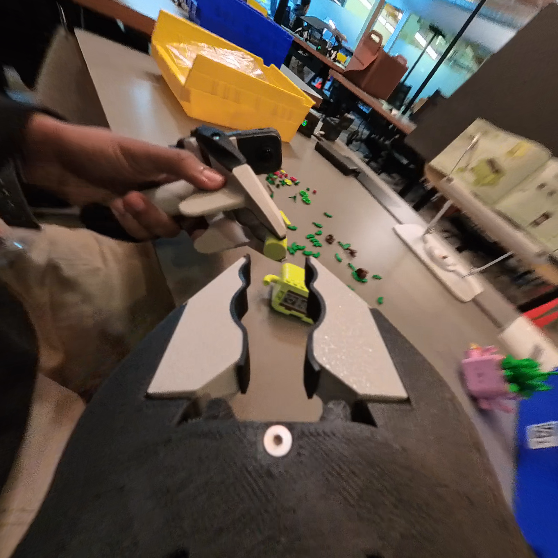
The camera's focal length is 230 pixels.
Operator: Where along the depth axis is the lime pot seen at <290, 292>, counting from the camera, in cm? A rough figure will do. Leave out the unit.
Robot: 23
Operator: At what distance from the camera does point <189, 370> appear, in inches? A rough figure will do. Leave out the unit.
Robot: 3
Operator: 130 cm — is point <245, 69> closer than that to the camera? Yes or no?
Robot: yes
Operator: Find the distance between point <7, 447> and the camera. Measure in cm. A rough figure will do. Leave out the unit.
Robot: 13
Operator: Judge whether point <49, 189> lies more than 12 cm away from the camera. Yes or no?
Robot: yes
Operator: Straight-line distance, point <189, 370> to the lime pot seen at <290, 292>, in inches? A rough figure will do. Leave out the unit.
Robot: 7
